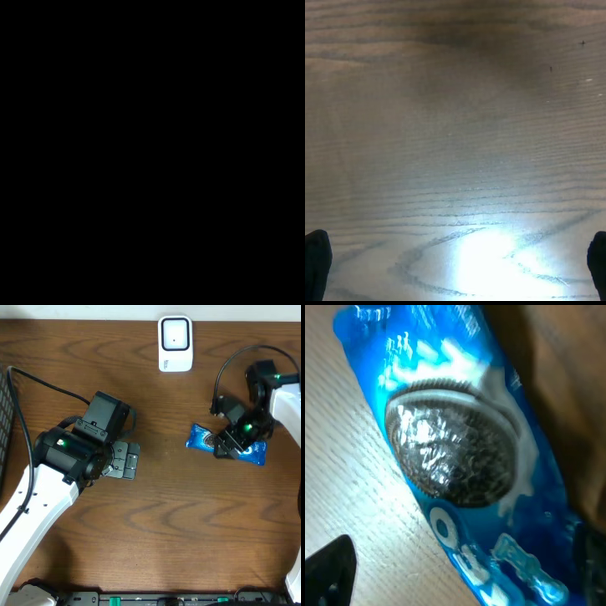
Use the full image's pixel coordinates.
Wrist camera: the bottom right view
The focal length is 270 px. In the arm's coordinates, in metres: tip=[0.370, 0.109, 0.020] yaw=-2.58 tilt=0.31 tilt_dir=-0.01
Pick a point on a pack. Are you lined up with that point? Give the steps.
Pack: pixel (466, 472)
Where the gripper would land: (455, 552)
Offset right in the image ≈ 0.004 m
Offset up in the image ≈ 0.031 m
Image right, in the arm's axes = (cos(yaw), sin(yaw)) = (cos(-2.58), sin(-2.58)) = (-0.846, -0.533)
Image up, in the arm's axes = (-sin(yaw), cos(yaw)) = (0.533, -0.846)
Move = offset right · image right + offset up · image up = 0.004 · (-0.846, -0.533) + 0.031 · (0.533, -0.846) = (0.013, -0.028) m
New position = tip + move = (0.370, 0.109) + (0.013, -0.028) = (0.383, 0.081) m
Length of the move = √(0.013² + (-0.028)²) = 0.031 m
Lined up (within 0.02 m)? 0.031 ≥ 0.02, so no
